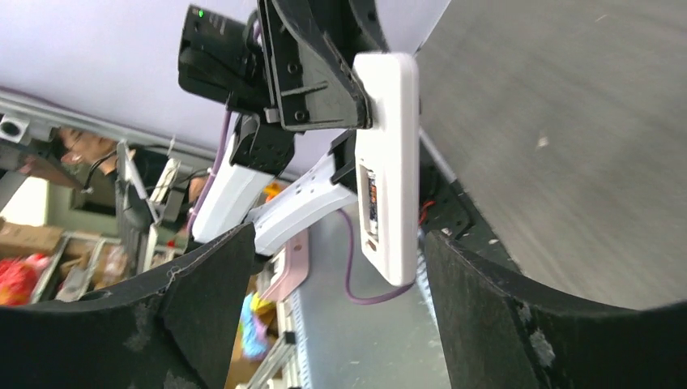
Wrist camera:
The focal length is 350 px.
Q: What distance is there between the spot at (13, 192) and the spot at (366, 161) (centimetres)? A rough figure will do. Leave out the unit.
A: 503
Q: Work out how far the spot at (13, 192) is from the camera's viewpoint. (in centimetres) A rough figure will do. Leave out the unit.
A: 373
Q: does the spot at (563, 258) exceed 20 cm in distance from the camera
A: yes
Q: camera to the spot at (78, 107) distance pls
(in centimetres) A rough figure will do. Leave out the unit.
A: 62
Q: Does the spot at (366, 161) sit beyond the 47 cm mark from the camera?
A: no
